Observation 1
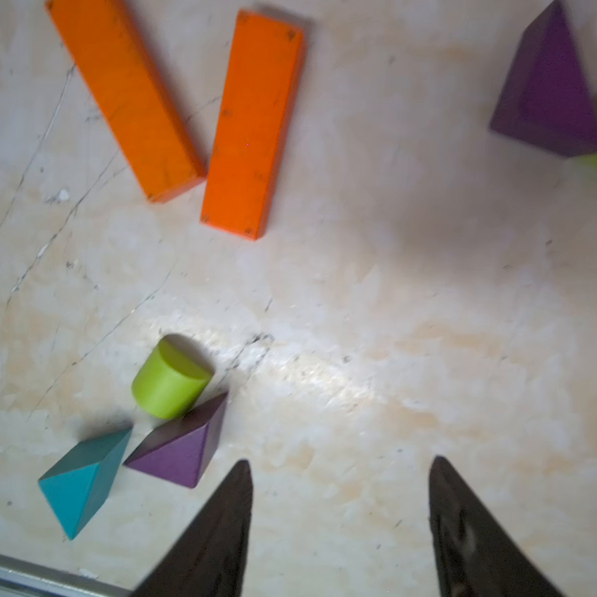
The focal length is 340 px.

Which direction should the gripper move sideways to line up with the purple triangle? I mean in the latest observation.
right
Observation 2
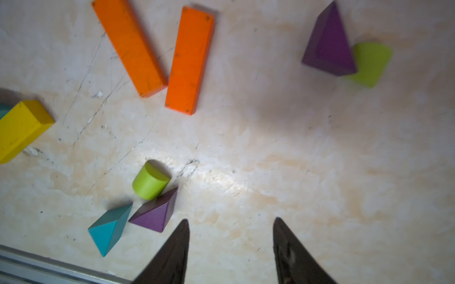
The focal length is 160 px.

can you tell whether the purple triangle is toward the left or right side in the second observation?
right
